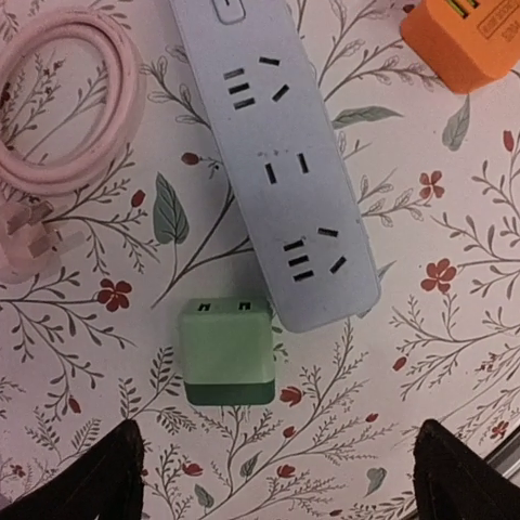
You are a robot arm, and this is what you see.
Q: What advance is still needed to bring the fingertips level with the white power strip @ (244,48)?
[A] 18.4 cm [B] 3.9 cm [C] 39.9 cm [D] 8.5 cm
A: [D] 8.5 cm
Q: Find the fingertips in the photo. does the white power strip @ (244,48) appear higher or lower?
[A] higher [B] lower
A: [A] higher
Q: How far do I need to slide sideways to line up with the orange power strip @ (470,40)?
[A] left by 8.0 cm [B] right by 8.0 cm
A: [B] right by 8.0 cm
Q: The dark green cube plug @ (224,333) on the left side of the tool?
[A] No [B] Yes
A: [B] Yes
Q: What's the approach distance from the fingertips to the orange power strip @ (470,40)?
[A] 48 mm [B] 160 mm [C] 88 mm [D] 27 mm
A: [C] 88 mm
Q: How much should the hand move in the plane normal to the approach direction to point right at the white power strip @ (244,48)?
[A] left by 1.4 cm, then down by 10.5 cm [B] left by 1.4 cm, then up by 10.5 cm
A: [B] left by 1.4 cm, then up by 10.5 cm
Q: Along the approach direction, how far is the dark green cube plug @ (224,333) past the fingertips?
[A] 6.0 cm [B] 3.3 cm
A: [A] 6.0 cm
